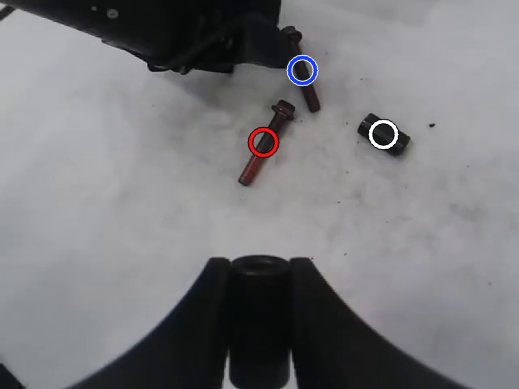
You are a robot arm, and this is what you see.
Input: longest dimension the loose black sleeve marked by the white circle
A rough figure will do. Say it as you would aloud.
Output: Four centimetres.
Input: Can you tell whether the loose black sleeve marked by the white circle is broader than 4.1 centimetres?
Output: No.
